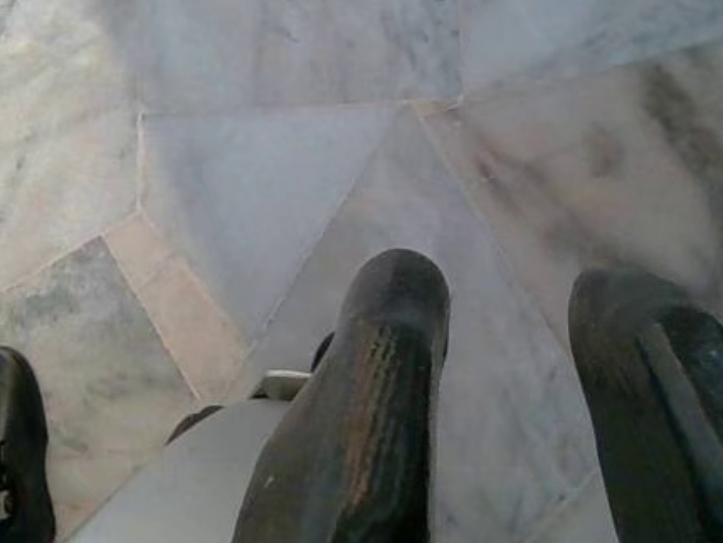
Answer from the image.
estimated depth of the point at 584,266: 24.3 inches
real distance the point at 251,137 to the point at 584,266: 13.0 inches
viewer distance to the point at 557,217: 24.4 inches
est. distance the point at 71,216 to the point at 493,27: 17.0 inches
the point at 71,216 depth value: 25.8 inches
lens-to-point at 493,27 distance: 24.7 inches
